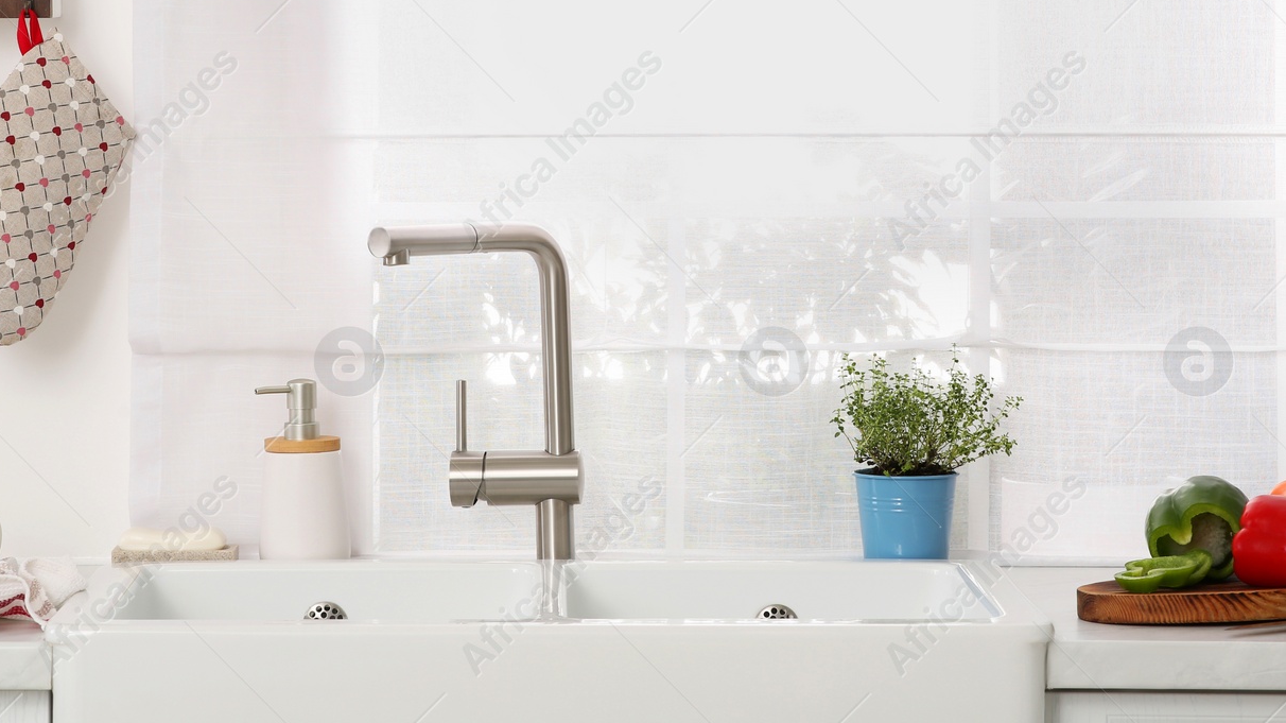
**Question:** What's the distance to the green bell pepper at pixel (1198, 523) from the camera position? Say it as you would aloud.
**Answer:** two hundred five centimetres

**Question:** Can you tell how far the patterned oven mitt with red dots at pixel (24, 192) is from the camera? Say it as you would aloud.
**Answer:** two hundred twenty centimetres

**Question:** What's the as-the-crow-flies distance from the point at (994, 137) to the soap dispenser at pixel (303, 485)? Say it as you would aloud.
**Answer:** seventy-seven centimetres

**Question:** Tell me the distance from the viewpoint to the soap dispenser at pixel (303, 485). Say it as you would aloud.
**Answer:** two hundred nineteen centimetres

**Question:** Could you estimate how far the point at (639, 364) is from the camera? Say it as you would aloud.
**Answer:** two hundred twenty-six centimetres

